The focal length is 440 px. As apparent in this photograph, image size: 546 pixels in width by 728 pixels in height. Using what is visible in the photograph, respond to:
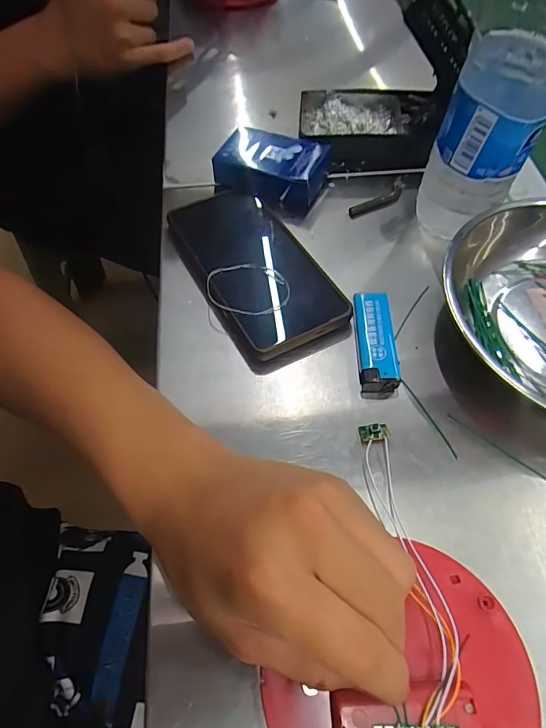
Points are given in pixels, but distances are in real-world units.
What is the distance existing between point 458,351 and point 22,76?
0.575 metres

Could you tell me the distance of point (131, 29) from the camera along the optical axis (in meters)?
0.503

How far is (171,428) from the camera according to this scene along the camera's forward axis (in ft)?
0.766

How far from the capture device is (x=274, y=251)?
1.103 feet

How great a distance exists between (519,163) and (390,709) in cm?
32.4

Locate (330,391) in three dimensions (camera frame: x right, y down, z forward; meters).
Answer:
(0.037, 0.019, 0.283)

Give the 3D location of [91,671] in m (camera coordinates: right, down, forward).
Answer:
(-0.127, 0.216, 0.291)

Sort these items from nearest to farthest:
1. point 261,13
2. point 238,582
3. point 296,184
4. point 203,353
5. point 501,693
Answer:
point 238,582
point 501,693
point 203,353
point 296,184
point 261,13

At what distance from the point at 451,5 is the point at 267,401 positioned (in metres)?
0.321

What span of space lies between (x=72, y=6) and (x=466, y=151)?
445 mm

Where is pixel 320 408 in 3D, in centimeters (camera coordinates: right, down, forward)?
(3.0, 2.9, 27.9)

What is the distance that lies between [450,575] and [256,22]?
709 millimetres

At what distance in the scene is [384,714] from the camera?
0.175m

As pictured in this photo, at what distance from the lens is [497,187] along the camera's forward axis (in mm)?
319

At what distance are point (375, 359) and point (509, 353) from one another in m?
0.095

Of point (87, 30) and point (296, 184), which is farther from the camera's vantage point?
point (87, 30)

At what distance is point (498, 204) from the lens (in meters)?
0.328

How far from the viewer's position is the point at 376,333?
29.3 cm

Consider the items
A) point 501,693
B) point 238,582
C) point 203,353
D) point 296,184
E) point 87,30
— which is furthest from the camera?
point 87,30

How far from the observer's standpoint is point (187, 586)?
179mm

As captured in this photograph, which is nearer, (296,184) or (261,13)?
(296,184)

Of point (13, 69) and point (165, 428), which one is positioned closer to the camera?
point (165, 428)

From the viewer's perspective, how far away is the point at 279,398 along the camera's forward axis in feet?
0.924
